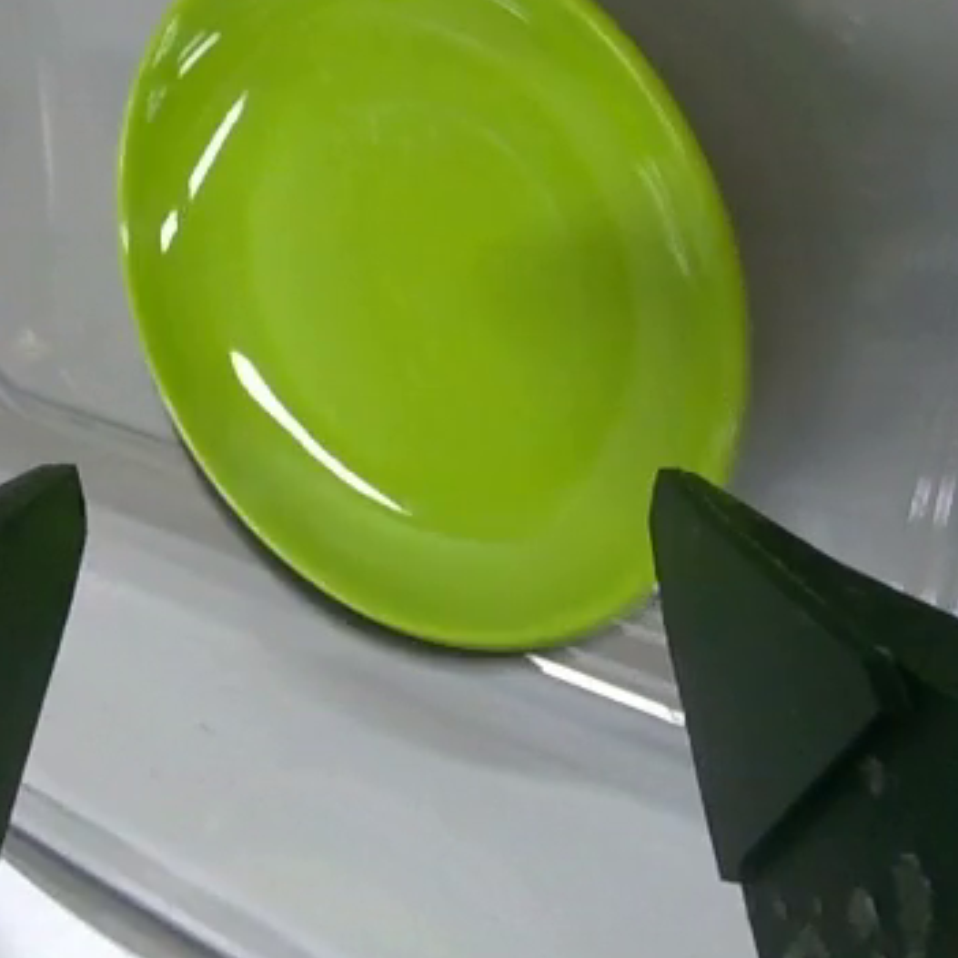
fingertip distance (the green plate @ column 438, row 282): 87 millimetres.
